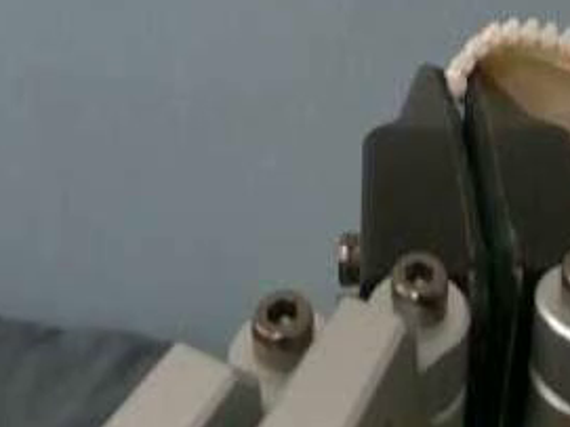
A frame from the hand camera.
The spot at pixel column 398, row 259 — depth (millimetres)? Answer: Approximately 97 mm
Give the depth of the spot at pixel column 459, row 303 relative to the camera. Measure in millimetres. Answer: Approximately 92 mm
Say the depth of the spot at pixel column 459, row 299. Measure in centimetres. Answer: Approximately 9.2 cm
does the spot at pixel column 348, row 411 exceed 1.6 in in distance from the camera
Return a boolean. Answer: True
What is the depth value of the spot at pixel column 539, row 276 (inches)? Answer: Approximately 3.7 in
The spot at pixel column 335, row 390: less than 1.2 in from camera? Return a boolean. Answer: False
